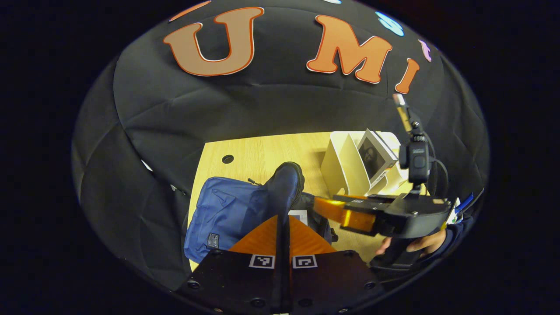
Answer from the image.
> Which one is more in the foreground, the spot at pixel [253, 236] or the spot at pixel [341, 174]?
The spot at pixel [253, 236]
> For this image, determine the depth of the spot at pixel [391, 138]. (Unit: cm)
Approximately 46.4 cm
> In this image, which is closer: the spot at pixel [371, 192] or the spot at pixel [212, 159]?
The spot at pixel [371, 192]
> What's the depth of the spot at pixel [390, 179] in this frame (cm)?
Approximately 42.5 cm
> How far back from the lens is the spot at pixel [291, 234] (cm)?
Approximately 10.1 cm
